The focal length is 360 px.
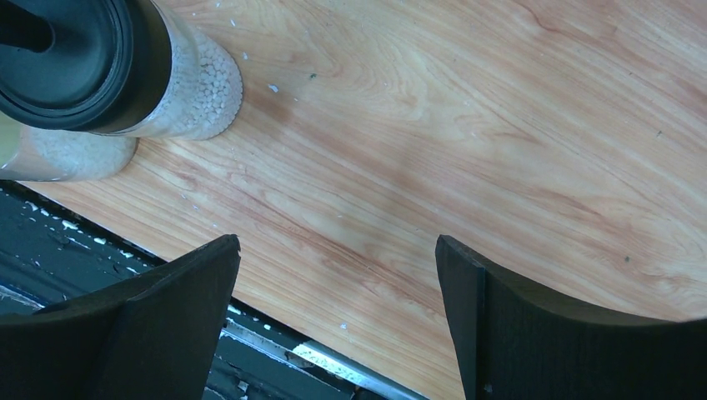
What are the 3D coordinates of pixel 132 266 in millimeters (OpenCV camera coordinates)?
(-150, 47, 245)

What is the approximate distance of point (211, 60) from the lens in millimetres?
180

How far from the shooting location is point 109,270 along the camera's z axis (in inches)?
9.70

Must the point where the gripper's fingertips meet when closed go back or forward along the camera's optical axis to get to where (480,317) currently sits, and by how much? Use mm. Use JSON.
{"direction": "back", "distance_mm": 50}

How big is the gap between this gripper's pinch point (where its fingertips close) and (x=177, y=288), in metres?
0.066

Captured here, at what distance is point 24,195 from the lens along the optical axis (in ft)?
0.798

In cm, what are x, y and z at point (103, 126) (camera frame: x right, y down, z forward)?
(-9.0, -2.6, 13.0)

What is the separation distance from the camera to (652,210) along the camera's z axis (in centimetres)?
22.6

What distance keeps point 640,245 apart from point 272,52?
26.6 centimetres

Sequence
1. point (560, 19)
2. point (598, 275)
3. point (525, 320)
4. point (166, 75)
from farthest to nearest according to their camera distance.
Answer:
1. point (598, 275)
2. point (560, 19)
3. point (166, 75)
4. point (525, 320)

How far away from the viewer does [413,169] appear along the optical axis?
22.9 centimetres

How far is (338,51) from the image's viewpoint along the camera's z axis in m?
0.220

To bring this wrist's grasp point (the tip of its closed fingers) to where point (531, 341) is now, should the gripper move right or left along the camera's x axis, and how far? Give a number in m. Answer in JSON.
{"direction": "right", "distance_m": 0.042}

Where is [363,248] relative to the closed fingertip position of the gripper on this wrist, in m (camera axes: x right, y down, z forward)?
(0.015, 0.014, 0.088)

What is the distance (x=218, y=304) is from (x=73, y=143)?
0.130 m

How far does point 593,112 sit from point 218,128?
9.07 inches

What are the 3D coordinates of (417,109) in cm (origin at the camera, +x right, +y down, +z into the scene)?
(4.2, -5.5, 22.4)

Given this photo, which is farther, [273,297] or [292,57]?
[273,297]

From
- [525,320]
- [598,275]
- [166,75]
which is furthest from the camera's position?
[598,275]

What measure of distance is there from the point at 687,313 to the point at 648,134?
4.82 inches

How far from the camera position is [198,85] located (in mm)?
167

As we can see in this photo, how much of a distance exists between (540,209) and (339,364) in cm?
17.1

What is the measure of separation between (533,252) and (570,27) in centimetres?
14.1

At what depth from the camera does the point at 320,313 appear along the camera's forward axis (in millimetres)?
244

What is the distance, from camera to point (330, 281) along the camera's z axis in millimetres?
241

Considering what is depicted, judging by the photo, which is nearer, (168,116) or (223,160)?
(168,116)
